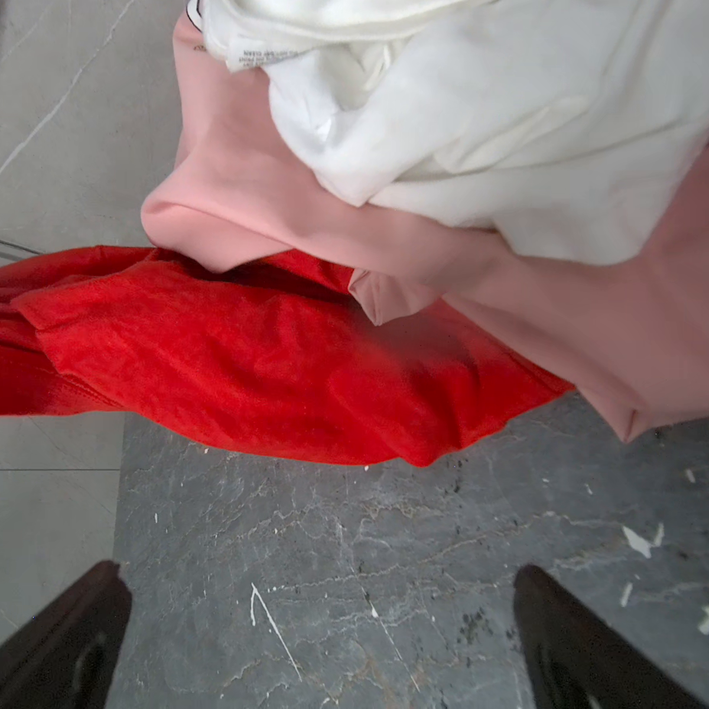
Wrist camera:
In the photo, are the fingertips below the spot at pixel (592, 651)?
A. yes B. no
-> B
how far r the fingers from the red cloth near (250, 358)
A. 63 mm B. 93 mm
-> B
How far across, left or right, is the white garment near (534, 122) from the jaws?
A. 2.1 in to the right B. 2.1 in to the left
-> A
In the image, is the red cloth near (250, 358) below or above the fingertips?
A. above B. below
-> A
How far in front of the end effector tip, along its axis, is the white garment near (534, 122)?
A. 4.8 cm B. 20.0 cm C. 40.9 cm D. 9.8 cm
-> A
